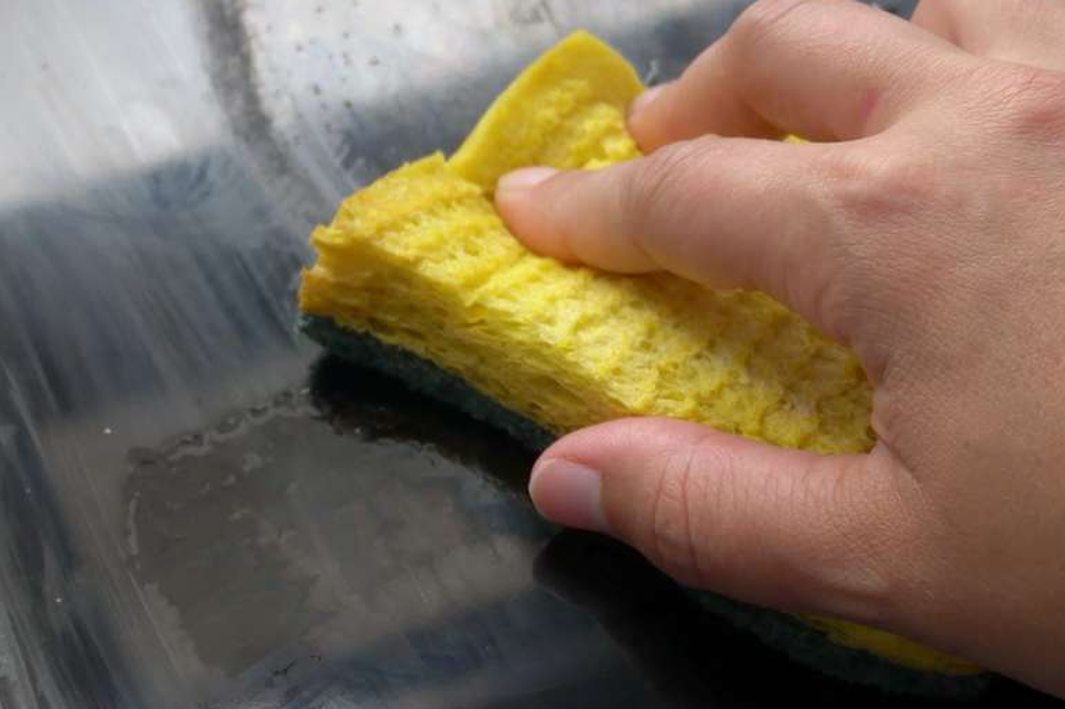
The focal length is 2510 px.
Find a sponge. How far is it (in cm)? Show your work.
Location: (583, 322)
Endpoints: (395, 172), (972, 666)
Apparent size = √((972 − 395)² + (666 − 172)²) = 760 px
Physical size ≈ 10.5 cm
Distance from the camera = focal length × physical size ÷ apparent size = 2510 × 10.5 ÷ 760 = 34.7 cm
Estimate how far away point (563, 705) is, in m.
0.329
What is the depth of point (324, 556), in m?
0.339
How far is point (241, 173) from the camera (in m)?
0.378
